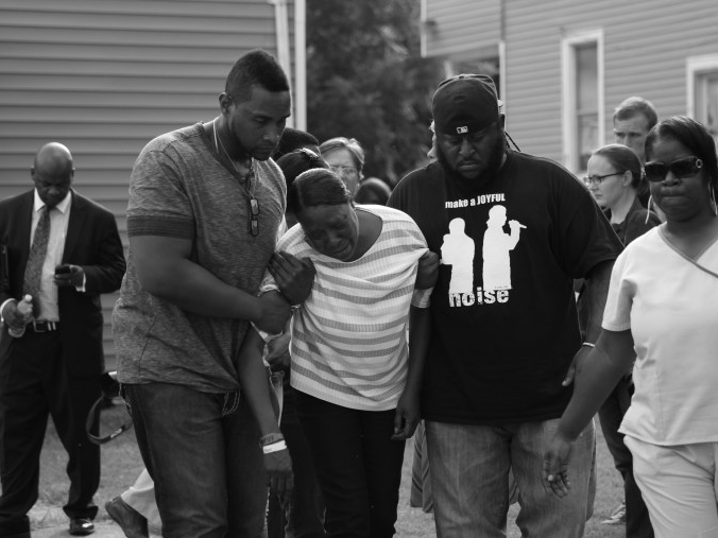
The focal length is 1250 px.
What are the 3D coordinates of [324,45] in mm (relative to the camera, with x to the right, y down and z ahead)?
(-1124, -7297, 40777)

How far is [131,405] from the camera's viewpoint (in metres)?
4.48

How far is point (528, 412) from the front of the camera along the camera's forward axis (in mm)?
4432

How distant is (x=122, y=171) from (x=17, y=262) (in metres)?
4.78

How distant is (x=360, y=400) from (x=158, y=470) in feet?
2.55

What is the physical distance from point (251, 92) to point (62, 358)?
156 inches

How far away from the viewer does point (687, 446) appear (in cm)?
389

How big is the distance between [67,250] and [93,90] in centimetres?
473

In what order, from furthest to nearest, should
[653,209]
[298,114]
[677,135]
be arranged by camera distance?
1. [298,114]
2. [653,209]
3. [677,135]

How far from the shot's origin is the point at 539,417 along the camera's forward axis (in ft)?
14.5

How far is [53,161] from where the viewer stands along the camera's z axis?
787cm

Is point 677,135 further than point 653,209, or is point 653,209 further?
point 653,209

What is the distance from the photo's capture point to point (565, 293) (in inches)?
179

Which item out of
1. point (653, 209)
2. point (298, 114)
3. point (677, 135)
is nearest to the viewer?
point (677, 135)

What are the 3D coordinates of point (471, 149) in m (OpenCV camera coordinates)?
(0.39, -0.42, 4.39)

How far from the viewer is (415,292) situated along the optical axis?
4.58m

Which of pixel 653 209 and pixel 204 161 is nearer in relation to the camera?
pixel 204 161

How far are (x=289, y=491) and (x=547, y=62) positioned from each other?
1904 centimetres

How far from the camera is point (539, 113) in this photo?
74.5ft

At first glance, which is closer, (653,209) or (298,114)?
(653,209)

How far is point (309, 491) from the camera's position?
564 centimetres

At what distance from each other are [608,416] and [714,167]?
283 centimetres

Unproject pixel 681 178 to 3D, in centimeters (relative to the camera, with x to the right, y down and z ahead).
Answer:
(103, -29, 400)
